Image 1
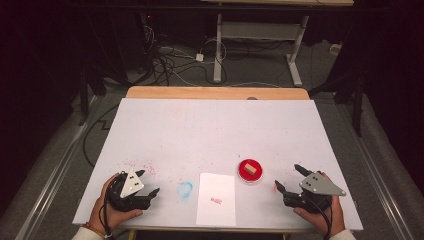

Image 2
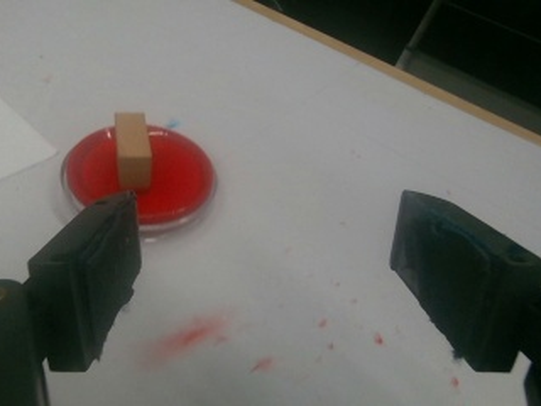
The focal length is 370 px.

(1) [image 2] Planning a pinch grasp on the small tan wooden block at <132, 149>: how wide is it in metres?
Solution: 0.015
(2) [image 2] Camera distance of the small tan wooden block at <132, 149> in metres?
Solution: 0.168
